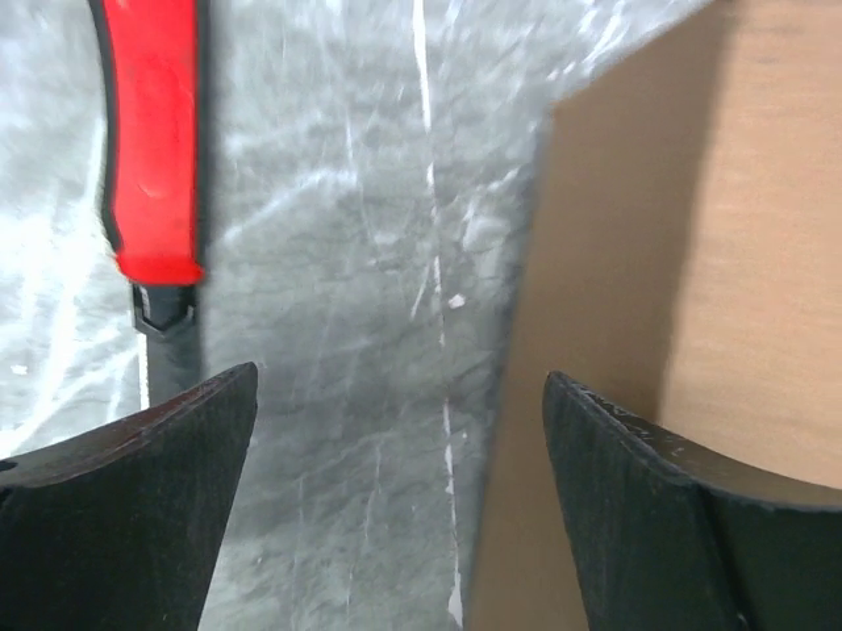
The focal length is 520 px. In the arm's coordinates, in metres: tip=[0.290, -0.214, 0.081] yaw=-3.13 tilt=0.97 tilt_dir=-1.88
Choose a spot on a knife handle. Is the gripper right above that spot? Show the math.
Knife handle: at (148, 38)
Spot straight below the gripper: (336, 364)
Offset right in the image ≈ -0.070 m
Offset up in the image ≈ 0.108 m
Image right, in the arm's axes = (cos(yaw), sin(yaw)) = (cos(-3.13), sin(-3.13)) = (-1.000, -0.012)
Image up, in the arm's axes = (-sin(yaw), cos(yaw)) = (0.012, -1.000)
Move = offset right * image right + offset up * image up = -0.070 * (-1.000, -0.012) + 0.108 * (0.012, -1.000) = (0.071, -0.107) m
New position = tip + move = (0.290, -0.214) + (0.071, -0.107) = (0.361, -0.321) m
Length of the move = sqrt(0.071^2 + (-0.107)^2) = 0.128 m
Lined up (within 0.02 m)? 0.128 >= 0.02, so no
